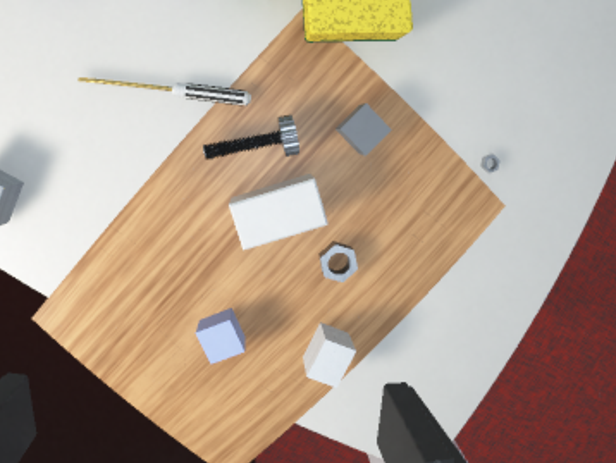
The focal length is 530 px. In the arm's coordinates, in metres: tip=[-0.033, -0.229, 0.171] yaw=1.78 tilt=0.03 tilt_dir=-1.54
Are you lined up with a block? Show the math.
Block: pixel (277, 210)
Spot straight below the gripper: (238, 229)
Error right in the picture ≈ 0.027 m
Error up in the picture ≈ 0.022 m
Picture right, in the arm's axes = (cos(yaw), sin(yaw)) = (cos(1.78), sin(1.78)) = (-0.208, 0.978)
Picture up, in the arm's axes = (-sin(yaw), cos(yaw)) = (-0.978, -0.208)
Move = error right × picture right + error up × picture up = 0.027 × (-0.208, 0.978) + 0.022 × (-0.978, -0.208) = (-0.027, 0.022) m
Goal = tip + move = (-0.033, -0.229) + (-0.027, 0.022) = (-0.060, -0.207) m
Length of the move = √((-0.027)² + 0.022²) = 0.035 m
Lined up (within 0.02 m)? 0.035 ≥ 0.02, so no
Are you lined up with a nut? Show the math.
Nut: pixel (343, 271)
Spot straight below the gripper: (238, 229)
Error right in the picture ≈ 0.079 m
Error up in the picture ≈ -0.029 m
Picture right, in the arm's axes = (cos(yaw), sin(yaw)) = (cos(1.78), sin(1.78)) = (-0.208, 0.978)
Picture up, in the arm's axes = (-sin(yaw), cos(yaw)) = (-0.978, -0.208)
Move = error right × picture right + error up × picture up = 0.079 × (-0.208, 0.978) + (-0.029) × (-0.978, -0.208) = (0.012, 0.083) m
Goal = tip + move = (-0.033, -0.229) + (0.012, 0.083) = (-0.021, -0.146) m
Length of the move = √(0.012² + 0.083²) = 0.084 m
Lined up (within 0.02 m)? 0.084 ≥ 0.02, so no
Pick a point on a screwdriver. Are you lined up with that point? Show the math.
Screwdriver: pixel (188, 92)
Spot straight below the gripper: (238, 229)
Error right in the picture ≈ -0.037 m
Error up in the picture ≈ 0.102 m
Picture right, in the arm's axes = (cos(yaw), sin(yaw)) = (cos(1.78), sin(1.78)) = (-0.208, 0.978)
Picture up, in the arm's axes = (-sin(yaw), cos(yaw)) = (-0.978, -0.208)
Move = error right × picture right + error up × picture up = -0.037 × (-0.208, 0.978) + 0.102 × (-0.978, -0.208) = (-0.092, -0.057) m
Goal = tip + move = (-0.033, -0.229) + (-0.092, -0.057) = (-0.125, -0.286) m
Length of the move = √((-0.092)² + (-0.057)²) = 0.108 m
Lined up (within 0.02 m)? 0.108 ≥ 0.02, so no
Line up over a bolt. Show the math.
Bolt: pixel (265, 140)
Spot straight below the gripper: (238, 229)
Error right in the picture ≈ 0.018 m
Error up in the picture ≈ 0.068 m
Picture right, in the arm's axes = (cos(yaw), sin(yaw)) = (cos(1.78), sin(1.78)) = (-0.208, 0.978)
Picture up, in the arm's axes = (-sin(yaw), cos(yaw)) = (-0.978, -0.208)
Move = error right × picture right + error up × picture up = 0.018 × (-0.208, 0.978) + 0.068 × (-0.978, -0.208) = (-0.070, 0.003) m
Goal = tip + move = (-0.033, -0.229) + (-0.070, 0.003) = (-0.103, -0.226) m
Length of the move = √((-0.070)² + 0.003²) = 0.070 m
Lined up to begin with (within 0.02 m)? 0.070 ≥ 0.02, so no
